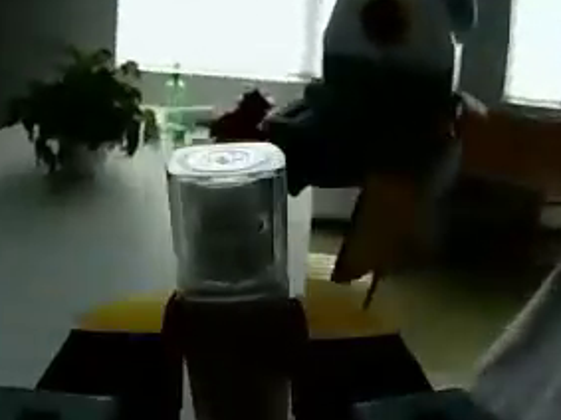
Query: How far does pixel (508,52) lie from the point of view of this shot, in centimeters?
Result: 218.6 cm
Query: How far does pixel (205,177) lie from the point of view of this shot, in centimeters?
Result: 9.0 cm
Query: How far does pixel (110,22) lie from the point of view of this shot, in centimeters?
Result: 226.0 cm
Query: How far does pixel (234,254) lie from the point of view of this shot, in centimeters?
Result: 9.6 cm
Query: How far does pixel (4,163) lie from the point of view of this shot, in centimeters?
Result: 105.0 cm
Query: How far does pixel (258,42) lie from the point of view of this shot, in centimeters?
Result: 235.3 cm
